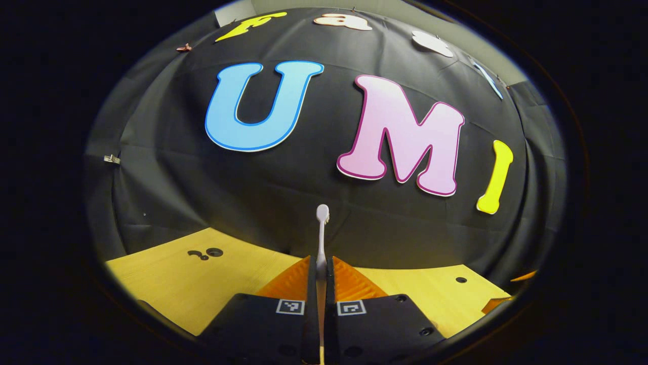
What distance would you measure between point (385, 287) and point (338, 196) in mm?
317

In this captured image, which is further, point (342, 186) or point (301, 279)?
point (342, 186)

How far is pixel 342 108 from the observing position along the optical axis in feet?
1.133

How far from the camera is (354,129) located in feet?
1.164

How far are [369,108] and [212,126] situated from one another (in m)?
0.425

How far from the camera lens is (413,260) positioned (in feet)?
1.378

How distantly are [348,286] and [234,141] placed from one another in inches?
16.86

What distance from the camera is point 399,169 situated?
36.1cm

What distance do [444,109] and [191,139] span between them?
0.780 meters

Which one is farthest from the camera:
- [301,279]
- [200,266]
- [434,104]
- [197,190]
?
[197,190]

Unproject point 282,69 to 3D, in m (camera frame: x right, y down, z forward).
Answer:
(-0.109, -0.358, 0.317)

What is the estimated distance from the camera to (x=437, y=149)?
34.2 cm

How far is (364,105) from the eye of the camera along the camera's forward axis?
1.101 feet

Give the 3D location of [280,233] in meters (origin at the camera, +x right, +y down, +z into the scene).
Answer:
(-0.119, 0.148, 0.429)

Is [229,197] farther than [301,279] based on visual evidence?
Yes

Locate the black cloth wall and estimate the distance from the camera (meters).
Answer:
(202,192), 0.409 meters

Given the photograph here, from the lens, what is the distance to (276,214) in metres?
0.414

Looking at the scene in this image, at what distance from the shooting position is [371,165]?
364 millimetres
